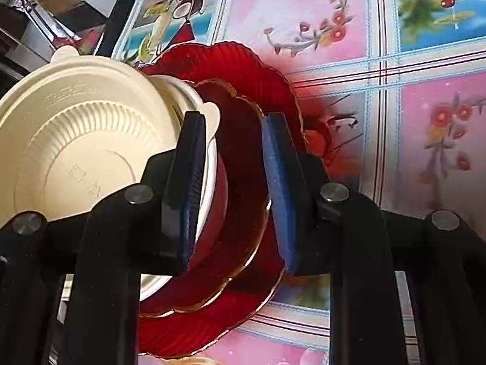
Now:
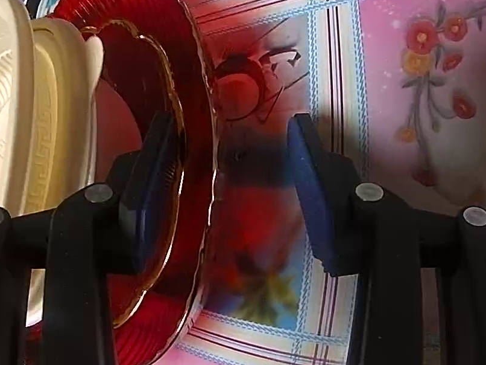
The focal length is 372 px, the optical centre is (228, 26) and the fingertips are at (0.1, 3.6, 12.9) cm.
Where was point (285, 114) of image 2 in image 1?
[343, 160]
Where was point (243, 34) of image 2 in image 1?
[315, 102]
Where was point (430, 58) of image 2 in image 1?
[445, 130]
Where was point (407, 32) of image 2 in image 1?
[432, 112]
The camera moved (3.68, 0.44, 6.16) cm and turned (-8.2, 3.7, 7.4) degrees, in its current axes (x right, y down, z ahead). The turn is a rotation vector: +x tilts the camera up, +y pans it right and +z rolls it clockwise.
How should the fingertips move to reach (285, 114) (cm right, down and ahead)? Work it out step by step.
In image 1: (343, 160)
Lens distortion: too large to triangulate
Estimated depth ≈ 14.1 cm
Right of the camera = (x - centre x) × depth / focal length = (285 - 228) × 14.1 / 372 = 2.2 cm
Down from the camera = (y - centre y) × depth / focal length = (114 - 26) × 14.1 / 372 = 3.3 cm
Offset = (right, down, depth) - fingertips = (2.2, 3.3, 14.1) - (0.1, 3.6, 12.9) = (2.1, -0.3, 1.2) cm
If I closed now, would that point be between the fingertips? maybe
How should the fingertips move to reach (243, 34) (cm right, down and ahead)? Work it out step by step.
In image 1: (315, 102)
Lens distortion: too large to triangulate
Estimated depth ≈ 17.1 cm
Right of the camera = (x - centre x) × depth / focal length = (243 - 228) × 17.1 / 372 = 0.7 cm
Down from the camera = (y - centre y) × depth / focal length = (34 - 26) × 17.1 / 372 = 0.4 cm
Offset = (right, down, depth) - fingertips = (0.7, 0.4, 17.1) - (0.1, 3.6, 12.9) = (0.6, -3.2, 4.2) cm
If I closed now, would that point be between the fingertips? no
